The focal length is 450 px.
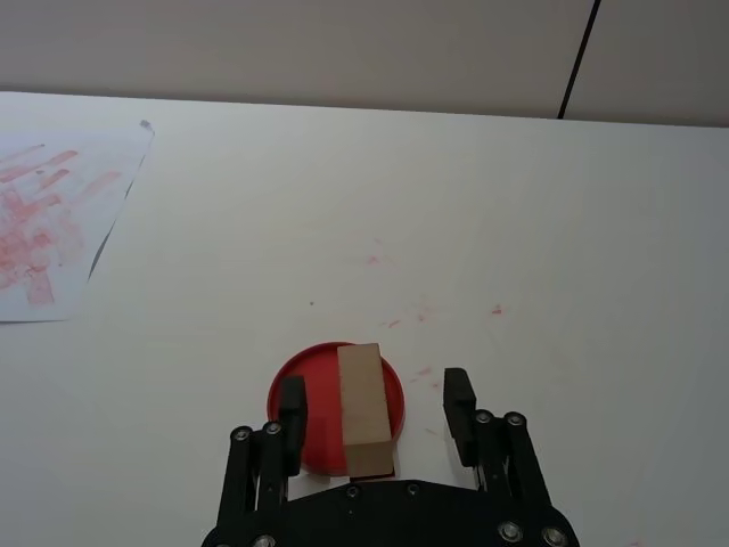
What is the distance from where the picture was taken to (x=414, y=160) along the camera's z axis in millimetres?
354

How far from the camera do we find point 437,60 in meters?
0.37

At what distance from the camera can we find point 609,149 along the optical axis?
1.180 feet

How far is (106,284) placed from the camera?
273 mm

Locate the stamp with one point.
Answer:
(365,407)

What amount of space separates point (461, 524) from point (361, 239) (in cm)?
21.1

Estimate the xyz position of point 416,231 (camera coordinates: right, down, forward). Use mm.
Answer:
(36, -28, 301)

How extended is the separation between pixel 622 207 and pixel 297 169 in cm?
23.9

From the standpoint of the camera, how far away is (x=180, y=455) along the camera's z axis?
20.4cm

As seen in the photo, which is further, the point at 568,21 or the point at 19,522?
the point at 568,21

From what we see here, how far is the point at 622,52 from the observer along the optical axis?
0.35 metres

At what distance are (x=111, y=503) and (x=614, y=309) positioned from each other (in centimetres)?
27.3

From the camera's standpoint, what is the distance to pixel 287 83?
404 millimetres

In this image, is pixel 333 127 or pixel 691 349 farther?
pixel 333 127

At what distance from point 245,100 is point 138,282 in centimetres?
22.6

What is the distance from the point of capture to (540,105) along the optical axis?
39.1 cm

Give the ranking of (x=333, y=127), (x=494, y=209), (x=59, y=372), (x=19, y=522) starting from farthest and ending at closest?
(x=333, y=127) → (x=494, y=209) → (x=59, y=372) → (x=19, y=522)

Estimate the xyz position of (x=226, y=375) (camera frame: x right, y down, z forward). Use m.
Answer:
(-0.071, 0.052, 0.231)
